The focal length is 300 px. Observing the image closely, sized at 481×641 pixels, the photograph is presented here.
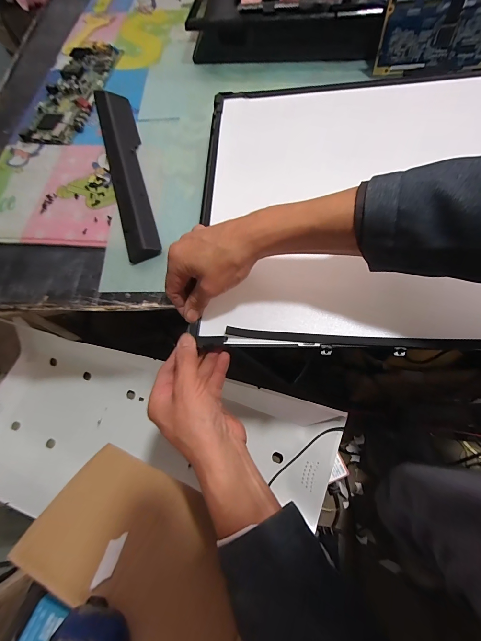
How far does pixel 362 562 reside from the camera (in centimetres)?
49.9

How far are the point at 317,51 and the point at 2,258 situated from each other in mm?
653

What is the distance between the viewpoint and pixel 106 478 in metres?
0.35

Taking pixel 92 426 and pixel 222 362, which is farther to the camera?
pixel 92 426

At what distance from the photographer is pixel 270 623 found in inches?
8.46

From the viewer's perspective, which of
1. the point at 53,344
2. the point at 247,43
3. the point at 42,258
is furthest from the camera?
the point at 53,344

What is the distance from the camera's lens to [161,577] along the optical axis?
0.937ft

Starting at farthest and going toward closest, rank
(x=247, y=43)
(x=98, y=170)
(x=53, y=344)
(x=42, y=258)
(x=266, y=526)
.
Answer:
(x=53, y=344), (x=247, y=43), (x=98, y=170), (x=42, y=258), (x=266, y=526)

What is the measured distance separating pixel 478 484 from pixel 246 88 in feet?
2.19

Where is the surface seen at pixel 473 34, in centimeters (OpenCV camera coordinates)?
(36.8, -45.2, 47.2)

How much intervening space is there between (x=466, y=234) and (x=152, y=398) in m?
0.31

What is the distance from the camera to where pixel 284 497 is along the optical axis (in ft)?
1.75

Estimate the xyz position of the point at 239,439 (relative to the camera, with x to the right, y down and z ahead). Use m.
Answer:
(-0.001, 0.113, 0.285)

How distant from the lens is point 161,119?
53.9 centimetres

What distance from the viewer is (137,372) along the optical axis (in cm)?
62.9

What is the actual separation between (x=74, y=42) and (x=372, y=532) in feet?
3.60

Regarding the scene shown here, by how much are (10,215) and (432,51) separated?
2.393 ft

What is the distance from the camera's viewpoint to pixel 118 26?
2.146 feet

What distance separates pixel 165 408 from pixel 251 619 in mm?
171

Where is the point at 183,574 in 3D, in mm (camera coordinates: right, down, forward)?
(-56, 248, 291)

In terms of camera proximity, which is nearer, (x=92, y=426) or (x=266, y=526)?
(x=266, y=526)

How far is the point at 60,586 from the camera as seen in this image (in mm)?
278

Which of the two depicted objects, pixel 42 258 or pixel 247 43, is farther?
pixel 247 43
